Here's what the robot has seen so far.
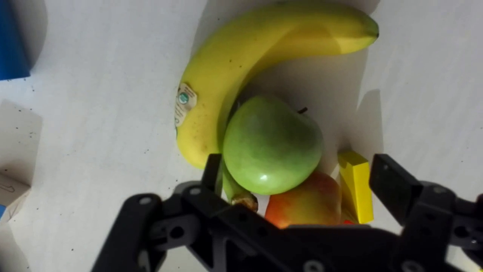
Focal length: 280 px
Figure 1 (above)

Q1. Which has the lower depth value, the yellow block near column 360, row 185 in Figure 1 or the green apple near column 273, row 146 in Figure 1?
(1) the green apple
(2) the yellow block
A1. (1)

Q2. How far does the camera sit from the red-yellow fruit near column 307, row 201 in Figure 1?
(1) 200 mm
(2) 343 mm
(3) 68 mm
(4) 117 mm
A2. (1)

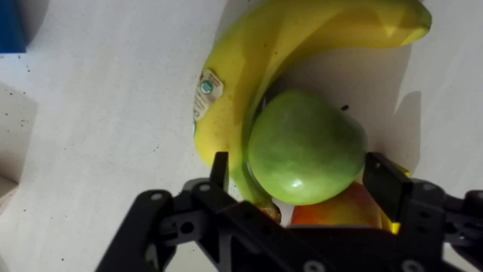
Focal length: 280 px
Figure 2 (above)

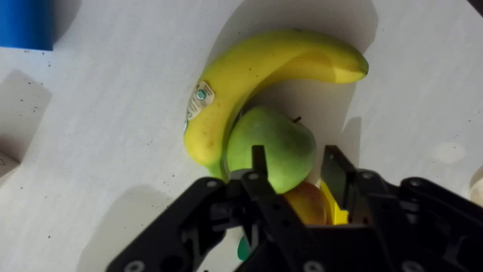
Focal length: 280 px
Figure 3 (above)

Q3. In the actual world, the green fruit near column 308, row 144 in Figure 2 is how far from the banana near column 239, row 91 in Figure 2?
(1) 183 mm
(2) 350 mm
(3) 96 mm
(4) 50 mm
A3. (4)

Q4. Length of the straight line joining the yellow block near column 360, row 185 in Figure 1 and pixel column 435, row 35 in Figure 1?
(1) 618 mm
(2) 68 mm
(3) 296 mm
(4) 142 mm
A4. (4)

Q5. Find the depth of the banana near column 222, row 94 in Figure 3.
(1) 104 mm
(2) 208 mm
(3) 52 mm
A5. (2)

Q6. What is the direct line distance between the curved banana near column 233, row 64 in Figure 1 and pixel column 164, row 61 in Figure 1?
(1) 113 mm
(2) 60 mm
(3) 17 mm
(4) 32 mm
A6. (2)

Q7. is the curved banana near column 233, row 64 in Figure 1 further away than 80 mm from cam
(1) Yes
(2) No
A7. (1)

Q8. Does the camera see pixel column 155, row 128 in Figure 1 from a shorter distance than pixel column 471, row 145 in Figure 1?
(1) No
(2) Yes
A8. (2)

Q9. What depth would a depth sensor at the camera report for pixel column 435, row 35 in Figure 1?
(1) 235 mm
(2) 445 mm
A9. (1)

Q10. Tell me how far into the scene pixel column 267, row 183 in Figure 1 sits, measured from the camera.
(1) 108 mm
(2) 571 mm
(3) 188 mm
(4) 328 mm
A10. (3)

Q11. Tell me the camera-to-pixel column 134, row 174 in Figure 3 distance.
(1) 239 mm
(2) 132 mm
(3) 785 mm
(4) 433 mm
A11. (1)

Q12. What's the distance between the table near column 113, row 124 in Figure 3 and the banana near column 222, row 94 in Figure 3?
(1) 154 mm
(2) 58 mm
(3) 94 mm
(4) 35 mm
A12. (3)

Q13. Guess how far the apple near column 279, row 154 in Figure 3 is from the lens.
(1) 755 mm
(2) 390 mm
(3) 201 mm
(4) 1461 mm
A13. (3)

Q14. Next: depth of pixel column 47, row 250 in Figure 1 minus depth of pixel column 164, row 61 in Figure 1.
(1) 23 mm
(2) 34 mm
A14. (2)

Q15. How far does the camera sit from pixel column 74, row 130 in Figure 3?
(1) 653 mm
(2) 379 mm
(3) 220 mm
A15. (3)

